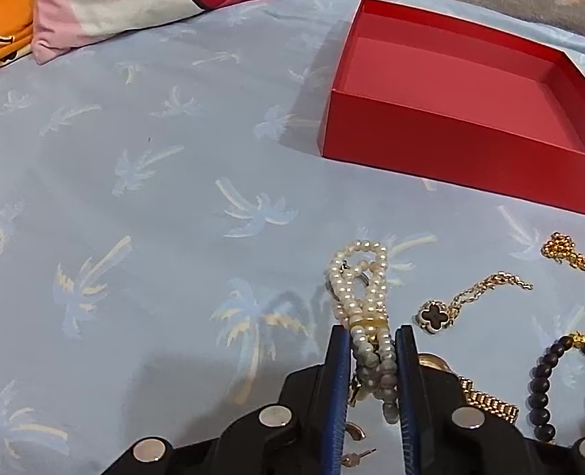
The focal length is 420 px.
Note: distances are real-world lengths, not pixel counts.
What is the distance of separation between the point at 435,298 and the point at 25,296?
209mm

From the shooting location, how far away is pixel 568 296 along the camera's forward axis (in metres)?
0.199

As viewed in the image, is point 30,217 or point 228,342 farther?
point 30,217

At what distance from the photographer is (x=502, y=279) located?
0.205 metres

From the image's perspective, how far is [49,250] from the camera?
0.200 meters

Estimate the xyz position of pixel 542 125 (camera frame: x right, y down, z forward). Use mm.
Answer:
(230, -107, 330)

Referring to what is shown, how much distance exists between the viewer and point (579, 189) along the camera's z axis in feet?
0.774

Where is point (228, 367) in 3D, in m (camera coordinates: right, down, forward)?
(-0.028, 0.054, 0.168)

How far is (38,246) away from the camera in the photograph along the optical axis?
201mm

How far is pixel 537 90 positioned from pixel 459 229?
0.923 feet

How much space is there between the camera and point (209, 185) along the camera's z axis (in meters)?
0.240

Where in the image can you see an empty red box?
(479, 115)

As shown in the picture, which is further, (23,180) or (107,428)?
(23,180)

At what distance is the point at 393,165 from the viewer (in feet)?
0.848

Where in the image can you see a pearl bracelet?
(361, 287)

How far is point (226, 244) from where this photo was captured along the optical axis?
0.211m

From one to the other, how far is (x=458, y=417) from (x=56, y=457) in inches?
6.05

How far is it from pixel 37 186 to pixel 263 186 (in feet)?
0.492

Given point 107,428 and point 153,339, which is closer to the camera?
point 107,428
